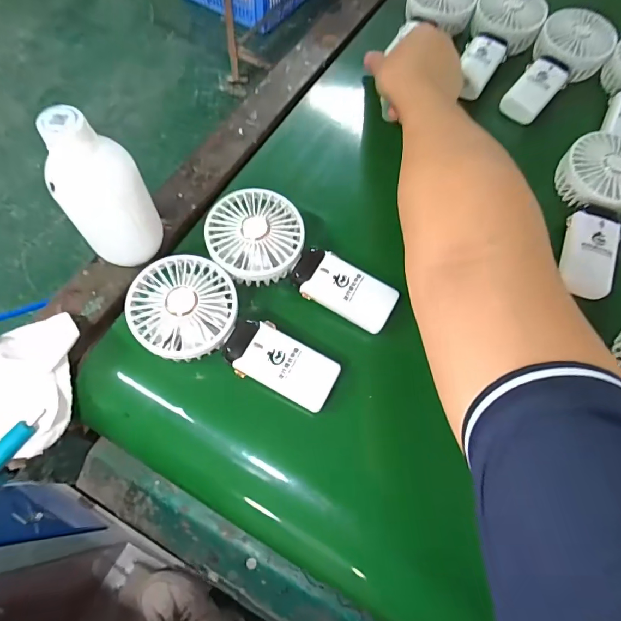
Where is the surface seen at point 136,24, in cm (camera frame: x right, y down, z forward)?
(-70.4, -115.2, 165.5)

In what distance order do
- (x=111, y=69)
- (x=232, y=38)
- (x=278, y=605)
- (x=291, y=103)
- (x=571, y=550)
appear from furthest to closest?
(x=111, y=69) > (x=232, y=38) > (x=291, y=103) > (x=278, y=605) > (x=571, y=550)

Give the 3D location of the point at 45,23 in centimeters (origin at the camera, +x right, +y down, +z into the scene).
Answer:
(-107.3, -116.2, 166.1)

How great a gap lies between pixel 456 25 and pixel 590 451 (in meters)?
0.576

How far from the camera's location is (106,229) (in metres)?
0.336

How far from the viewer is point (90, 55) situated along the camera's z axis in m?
1.585

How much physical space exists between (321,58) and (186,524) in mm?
572

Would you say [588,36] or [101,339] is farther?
[588,36]

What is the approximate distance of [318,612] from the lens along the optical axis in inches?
16.47

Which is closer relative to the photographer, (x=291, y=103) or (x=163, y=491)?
(x=163, y=491)

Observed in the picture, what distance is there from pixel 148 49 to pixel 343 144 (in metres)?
1.532

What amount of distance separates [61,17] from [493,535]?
88.79 inches

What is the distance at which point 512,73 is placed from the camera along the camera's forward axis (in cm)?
52.2

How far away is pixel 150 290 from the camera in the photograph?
1.160 feet

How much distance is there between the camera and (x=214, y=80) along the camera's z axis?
153.2 cm

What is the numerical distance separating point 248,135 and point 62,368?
307mm

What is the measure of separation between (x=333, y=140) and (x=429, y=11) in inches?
9.42

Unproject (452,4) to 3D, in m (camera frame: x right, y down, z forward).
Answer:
(0.183, -0.396, 0.531)

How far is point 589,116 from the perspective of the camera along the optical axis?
0.498 metres

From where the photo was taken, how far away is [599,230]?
1.323 ft

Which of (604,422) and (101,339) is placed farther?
(101,339)

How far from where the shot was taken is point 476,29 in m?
0.540

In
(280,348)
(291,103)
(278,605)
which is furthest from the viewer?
(291,103)
